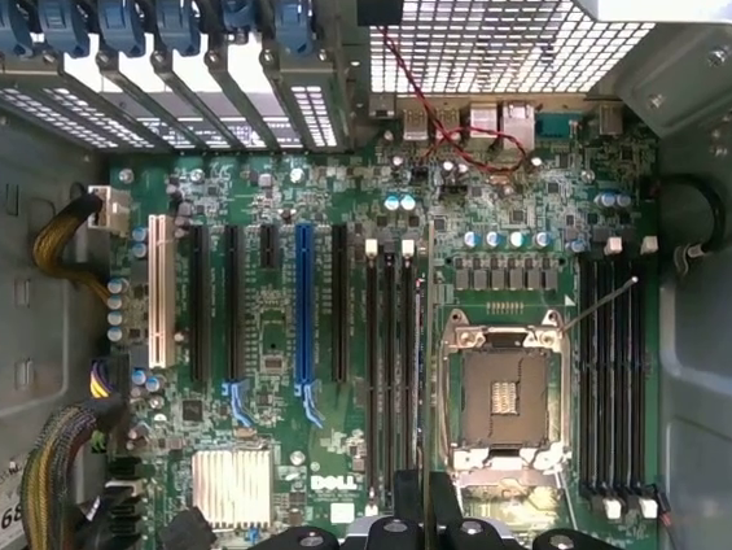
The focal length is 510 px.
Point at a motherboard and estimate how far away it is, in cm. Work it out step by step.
Pixel: (334, 323)
Opposite edges: (109, 335), (656, 335)
Span in pixels = 656 − 109 = 547 px
Real span ≈ 31.7 cm
Depth = focal length × real span / span in pixels = 510 × 31.7 / 547 = 29.6 cm
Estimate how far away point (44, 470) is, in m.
0.21
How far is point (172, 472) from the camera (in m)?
0.30
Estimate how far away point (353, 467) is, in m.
0.30
